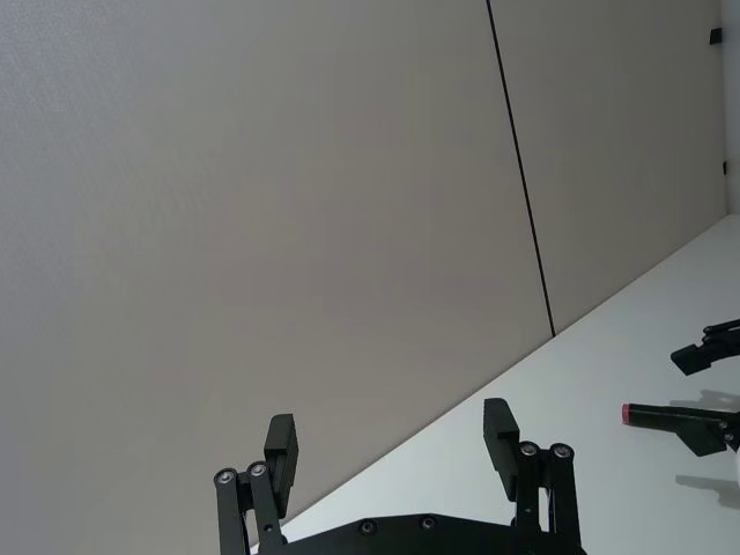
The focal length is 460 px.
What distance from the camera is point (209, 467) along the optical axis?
0.34 m

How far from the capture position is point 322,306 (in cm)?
36.7

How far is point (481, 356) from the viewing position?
464 millimetres

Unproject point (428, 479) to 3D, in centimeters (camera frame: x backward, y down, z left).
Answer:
(-37.8, 17.4, -4.7)

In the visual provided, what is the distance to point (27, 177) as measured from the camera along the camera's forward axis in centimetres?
26.1

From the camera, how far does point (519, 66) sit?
444 mm

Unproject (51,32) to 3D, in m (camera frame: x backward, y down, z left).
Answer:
(-0.258, -0.136, 0.184)

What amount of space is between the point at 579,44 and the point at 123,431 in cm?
55.2

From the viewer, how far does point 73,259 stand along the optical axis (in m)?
0.28

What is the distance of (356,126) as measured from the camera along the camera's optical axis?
0.36 meters

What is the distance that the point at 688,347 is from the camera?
0.32 m

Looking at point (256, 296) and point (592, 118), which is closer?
point (256, 296)

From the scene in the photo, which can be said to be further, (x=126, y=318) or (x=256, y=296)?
(x=256, y=296)

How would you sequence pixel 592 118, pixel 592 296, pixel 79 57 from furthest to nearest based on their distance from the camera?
pixel 592 296 → pixel 592 118 → pixel 79 57

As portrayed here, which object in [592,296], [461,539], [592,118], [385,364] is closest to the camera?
[461,539]

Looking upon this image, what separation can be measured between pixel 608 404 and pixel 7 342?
1.472ft

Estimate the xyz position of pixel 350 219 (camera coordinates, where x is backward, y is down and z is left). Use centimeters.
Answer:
(-37.1, -4.2, 1.7)

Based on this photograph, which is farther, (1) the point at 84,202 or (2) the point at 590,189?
(2) the point at 590,189

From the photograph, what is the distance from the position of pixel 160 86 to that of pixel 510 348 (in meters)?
0.40

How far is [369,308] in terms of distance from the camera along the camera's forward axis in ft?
1.28

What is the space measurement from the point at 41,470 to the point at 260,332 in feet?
0.52

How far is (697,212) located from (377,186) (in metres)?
0.53
